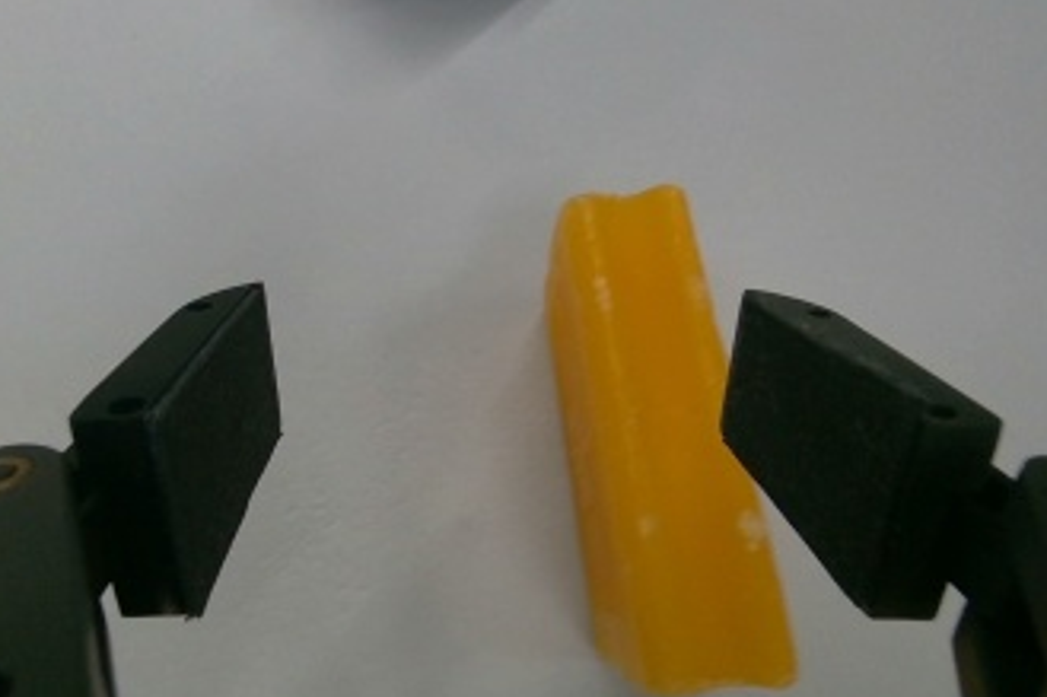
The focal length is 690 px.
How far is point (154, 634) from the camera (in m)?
0.19
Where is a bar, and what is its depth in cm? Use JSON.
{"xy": [657, 459], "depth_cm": 14.2}
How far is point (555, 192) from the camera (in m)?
0.24
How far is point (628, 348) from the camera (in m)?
0.15
